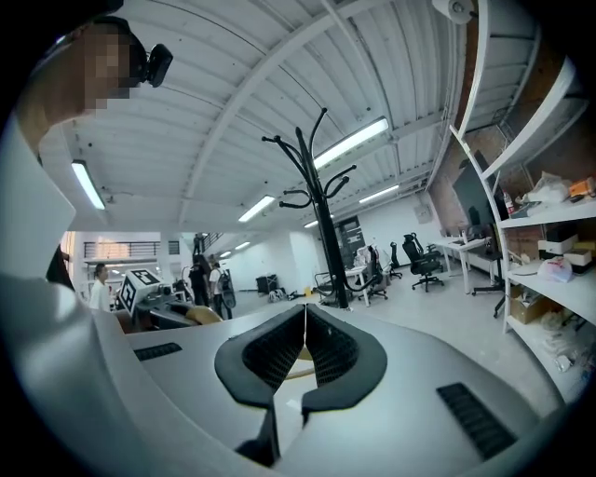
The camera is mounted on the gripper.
(1) Any rack in view?
Solution: yes
(2) Say the depth of pixel <258, 274>. Report lengths in metres.
Solution: 4.94
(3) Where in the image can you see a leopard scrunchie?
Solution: no leopard scrunchie in view
(4) Where along the depth axis is pixel <415, 186>, counting from the camera? Report lengths in metres.
Solution: 3.91
